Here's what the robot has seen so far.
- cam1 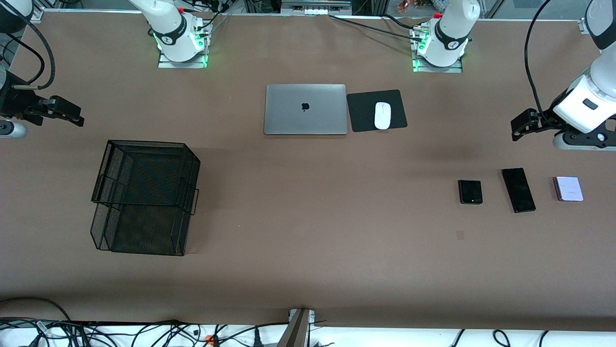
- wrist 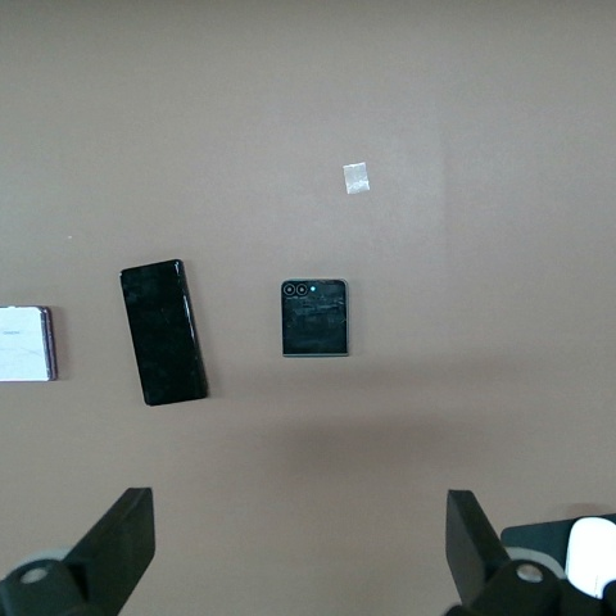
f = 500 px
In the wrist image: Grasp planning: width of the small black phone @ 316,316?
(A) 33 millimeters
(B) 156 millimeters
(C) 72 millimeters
C
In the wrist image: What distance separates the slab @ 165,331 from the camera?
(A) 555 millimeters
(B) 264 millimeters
A
